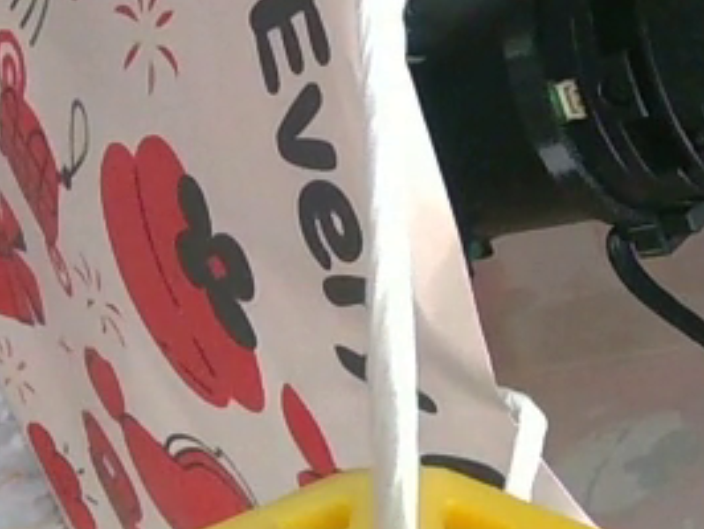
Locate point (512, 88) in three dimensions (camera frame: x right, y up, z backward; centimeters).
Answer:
(2.8, 3.1, -18.0)

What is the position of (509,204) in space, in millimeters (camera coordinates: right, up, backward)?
(30, 12, -197)

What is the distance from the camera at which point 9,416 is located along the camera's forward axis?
355 millimetres

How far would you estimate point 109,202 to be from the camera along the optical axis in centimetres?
19.2

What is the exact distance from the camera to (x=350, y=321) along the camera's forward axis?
0.477 ft

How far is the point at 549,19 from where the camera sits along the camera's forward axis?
173 mm

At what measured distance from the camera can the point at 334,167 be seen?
0.133 m

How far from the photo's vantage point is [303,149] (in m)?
0.137

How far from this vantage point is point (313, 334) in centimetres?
15.4

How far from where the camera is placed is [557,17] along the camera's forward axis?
0.171 m

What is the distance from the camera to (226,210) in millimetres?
158

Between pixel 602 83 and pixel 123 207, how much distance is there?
87 millimetres

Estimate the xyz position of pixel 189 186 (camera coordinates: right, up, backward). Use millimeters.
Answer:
(-25, 12, -163)
